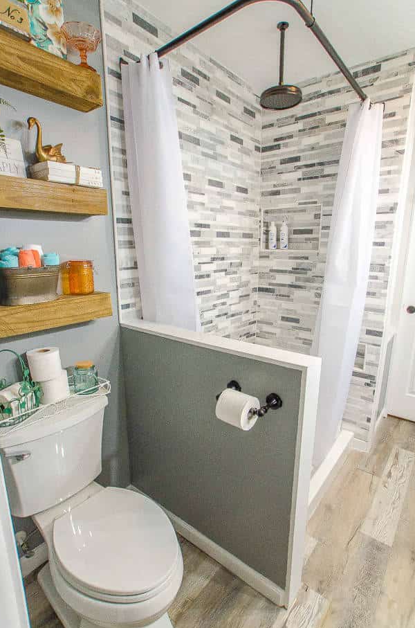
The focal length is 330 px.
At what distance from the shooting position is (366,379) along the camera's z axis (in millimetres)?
2123

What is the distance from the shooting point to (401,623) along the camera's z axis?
3.88ft

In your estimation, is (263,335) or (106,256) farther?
(263,335)

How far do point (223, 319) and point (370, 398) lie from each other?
1097 mm

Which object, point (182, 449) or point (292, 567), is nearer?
point (292, 567)

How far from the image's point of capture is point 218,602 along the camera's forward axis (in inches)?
49.8

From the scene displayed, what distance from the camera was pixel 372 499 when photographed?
70.0 inches

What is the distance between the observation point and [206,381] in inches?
51.6

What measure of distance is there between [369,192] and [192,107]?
107 cm

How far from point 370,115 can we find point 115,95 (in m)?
1.29

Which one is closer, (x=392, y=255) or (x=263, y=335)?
(x=392, y=255)

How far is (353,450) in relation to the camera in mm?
2204

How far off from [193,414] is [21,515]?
0.70 metres

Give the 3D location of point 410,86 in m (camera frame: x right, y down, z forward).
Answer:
(1.09, -1.21, 1.79)

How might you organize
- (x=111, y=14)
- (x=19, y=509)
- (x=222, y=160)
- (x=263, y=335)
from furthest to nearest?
(x=263, y=335), (x=222, y=160), (x=111, y=14), (x=19, y=509)

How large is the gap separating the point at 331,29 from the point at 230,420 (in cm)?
191

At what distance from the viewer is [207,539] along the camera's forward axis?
1.47 meters

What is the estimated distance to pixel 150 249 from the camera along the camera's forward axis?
1.53 m

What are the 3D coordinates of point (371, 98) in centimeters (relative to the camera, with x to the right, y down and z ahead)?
(94, -123, 192)

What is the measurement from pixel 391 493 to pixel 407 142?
1.97 metres

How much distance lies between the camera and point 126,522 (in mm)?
1132

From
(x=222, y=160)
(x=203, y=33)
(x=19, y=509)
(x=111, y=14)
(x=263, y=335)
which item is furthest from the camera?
(x=263, y=335)

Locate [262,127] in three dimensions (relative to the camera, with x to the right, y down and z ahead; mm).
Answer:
(389, -1316, 2361)
